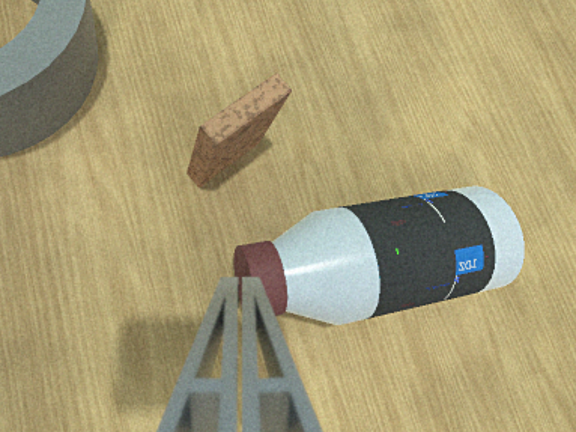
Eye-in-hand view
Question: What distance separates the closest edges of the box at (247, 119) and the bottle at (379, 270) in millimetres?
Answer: 34

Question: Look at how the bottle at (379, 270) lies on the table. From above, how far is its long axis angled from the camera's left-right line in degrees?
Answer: 13

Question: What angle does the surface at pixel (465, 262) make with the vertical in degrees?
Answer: 65

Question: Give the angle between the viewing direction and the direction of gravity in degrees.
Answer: 22

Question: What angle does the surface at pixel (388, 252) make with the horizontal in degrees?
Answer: 0

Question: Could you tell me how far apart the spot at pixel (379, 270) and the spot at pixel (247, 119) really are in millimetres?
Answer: 75

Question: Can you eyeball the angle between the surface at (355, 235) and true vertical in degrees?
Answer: 69

